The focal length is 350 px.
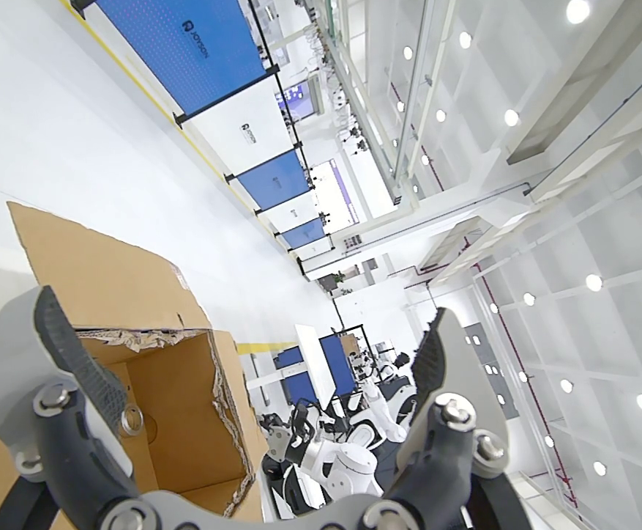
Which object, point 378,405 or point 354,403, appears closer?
point 378,405

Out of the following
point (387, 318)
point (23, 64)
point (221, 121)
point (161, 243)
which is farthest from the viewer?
point (387, 318)

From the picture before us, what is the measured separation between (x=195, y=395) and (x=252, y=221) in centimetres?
521.1

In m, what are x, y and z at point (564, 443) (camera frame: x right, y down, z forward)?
(5.752, 4.186, 8.623)

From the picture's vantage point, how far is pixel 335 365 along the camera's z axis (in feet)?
10.705

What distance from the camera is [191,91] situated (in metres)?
3.431

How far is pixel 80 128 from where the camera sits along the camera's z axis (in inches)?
70.59

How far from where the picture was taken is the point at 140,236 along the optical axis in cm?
202.0

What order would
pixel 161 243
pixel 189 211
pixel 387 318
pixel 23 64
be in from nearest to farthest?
pixel 23 64 < pixel 161 243 < pixel 189 211 < pixel 387 318

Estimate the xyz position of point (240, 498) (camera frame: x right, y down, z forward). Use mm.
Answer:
(-103, 310, 427)

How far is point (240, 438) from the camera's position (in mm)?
476

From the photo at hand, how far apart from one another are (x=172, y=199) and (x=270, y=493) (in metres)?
2.396

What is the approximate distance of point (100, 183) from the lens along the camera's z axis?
179.9cm

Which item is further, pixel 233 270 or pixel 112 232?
pixel 233 270

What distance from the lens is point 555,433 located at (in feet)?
28.429

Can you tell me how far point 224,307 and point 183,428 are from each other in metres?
2.577

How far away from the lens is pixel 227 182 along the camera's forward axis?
15.894 feet

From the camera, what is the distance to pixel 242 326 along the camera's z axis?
3.224m

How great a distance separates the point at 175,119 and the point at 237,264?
165.8cm

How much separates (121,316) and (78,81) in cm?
241.1

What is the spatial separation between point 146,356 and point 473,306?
977.5cm

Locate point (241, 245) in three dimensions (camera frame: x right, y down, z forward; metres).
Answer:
(-0.978, -0.247, 4.293)

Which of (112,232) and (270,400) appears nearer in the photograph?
(112,232)
